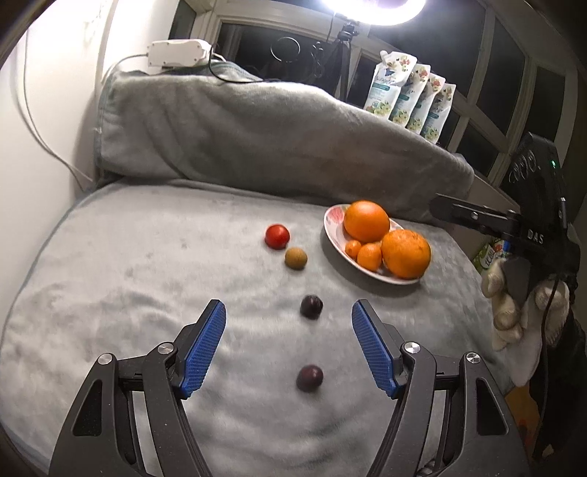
Q1. Can you measure point [113, 320] to point [180, 242]? [m]
A1. 0.132

Q2. Let me know the depth of point [386, 378]. [m]
A2. 0.064

Q3. How far apart are point [386, 378] and point [254, 246] in real space, point to point? [m]
A3. 0.245

Q4. distance camera point [171, 135]
[m]
A4. 0.305

Q5. Is it point [199, 360] or point [254, 246] that's farther from the camera?
A5. point [254, 246]

Q6. Between point [136, 275] and point [199, 360], what's the distance? [m]
A6. 0.186

Q7. How much distance separates the camera from point [136, 275]? [m]
A7. 0.204

Q8. Which is nearer to the camera, would you say: point [113, 320] or point [180, 242]?
A8. point [113, 320]

